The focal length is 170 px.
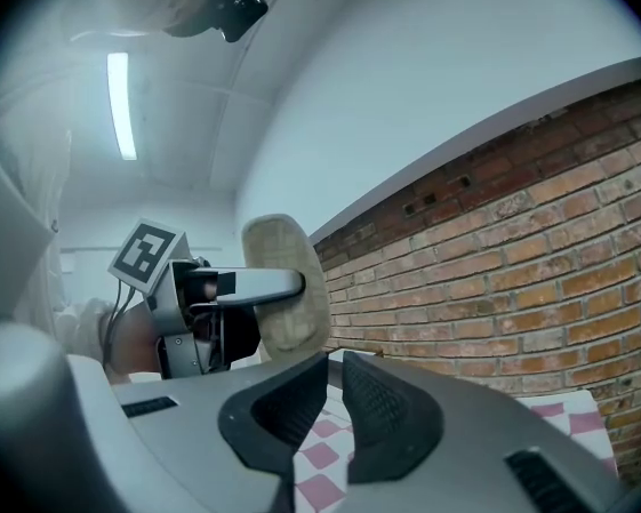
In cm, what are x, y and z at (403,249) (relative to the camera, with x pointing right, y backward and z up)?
(28.3, -54.6, 2.6)

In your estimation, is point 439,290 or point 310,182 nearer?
point 439,290

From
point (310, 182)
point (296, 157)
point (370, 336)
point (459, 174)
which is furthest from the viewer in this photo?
point (296, 157)

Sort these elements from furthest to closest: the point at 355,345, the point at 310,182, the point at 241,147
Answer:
the point at 241,147
the point at 310,182
the point at 355,345

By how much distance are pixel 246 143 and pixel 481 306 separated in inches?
99.14

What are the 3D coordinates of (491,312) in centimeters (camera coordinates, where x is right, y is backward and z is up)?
(44.1, -30.9, -13.9)

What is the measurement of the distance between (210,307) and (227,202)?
9.528 ft

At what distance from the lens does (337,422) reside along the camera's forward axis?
0.39 metres

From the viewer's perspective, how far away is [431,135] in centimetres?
33.4

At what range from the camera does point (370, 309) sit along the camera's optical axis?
0.65 meters

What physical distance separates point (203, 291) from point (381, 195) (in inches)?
21.71

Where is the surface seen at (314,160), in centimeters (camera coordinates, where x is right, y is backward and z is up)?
(-3.2, -75.6, 44.7)

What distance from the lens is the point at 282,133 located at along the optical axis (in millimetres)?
1115

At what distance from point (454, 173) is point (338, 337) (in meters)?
0.83

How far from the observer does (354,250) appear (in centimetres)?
74.0

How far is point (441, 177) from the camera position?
17.14 inches

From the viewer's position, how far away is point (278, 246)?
0.18 meters

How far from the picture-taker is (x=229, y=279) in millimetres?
139

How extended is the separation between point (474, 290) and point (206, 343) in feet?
1.85

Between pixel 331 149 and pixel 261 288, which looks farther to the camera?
pixel 331 149

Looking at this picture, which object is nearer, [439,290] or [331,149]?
[439,290]

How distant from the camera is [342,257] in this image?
0.80 m

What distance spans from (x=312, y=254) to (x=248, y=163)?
7.582ft
